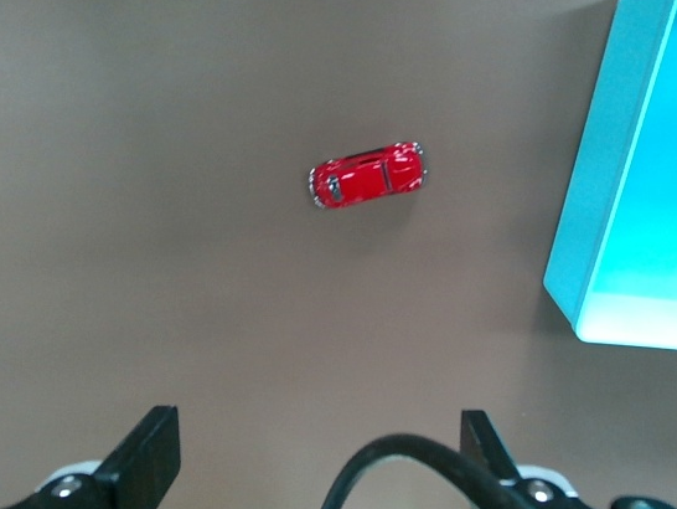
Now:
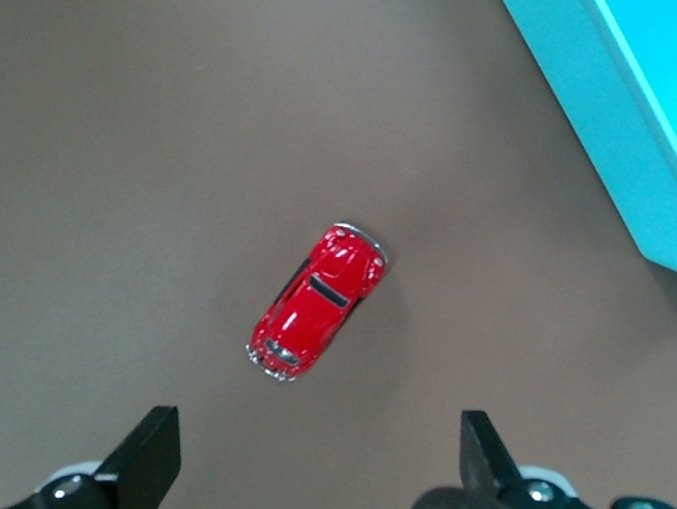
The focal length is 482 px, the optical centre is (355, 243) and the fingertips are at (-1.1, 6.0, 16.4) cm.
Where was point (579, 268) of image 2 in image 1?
[508, 266]
